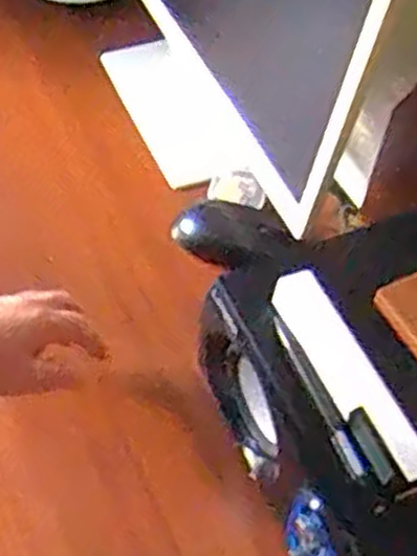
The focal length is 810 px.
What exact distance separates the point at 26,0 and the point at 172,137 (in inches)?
12.36

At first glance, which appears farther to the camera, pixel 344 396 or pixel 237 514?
pixel 237 514

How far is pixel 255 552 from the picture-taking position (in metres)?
0.62

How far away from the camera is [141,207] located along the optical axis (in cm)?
81.3

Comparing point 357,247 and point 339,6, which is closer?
point 339,6

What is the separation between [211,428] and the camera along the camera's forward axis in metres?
0.68

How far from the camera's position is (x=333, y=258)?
2.388ft

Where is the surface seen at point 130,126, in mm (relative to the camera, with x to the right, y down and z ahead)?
(-87, -169, 885)

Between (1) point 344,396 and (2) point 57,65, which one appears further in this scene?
(2) point 57,65

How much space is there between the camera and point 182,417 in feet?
2.24

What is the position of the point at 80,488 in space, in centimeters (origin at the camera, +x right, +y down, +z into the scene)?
(-10.0, 16.2, 64.6)

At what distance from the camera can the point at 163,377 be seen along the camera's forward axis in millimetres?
702

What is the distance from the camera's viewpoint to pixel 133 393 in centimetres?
68.6

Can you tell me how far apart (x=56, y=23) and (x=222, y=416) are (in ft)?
1.82

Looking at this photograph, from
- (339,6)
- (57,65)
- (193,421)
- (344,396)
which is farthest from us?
(57,65)

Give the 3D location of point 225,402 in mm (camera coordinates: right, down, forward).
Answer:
(13, 99, 669)

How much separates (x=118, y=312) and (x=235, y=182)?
7.41 inches

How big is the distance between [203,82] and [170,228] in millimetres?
156

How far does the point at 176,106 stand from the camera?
33.30 inches

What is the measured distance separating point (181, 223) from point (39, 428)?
9.58 inches

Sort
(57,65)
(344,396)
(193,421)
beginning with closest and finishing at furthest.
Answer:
(344,396)
(193,421)
(57,65)

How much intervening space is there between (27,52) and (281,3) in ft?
1.25

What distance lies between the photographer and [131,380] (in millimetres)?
692
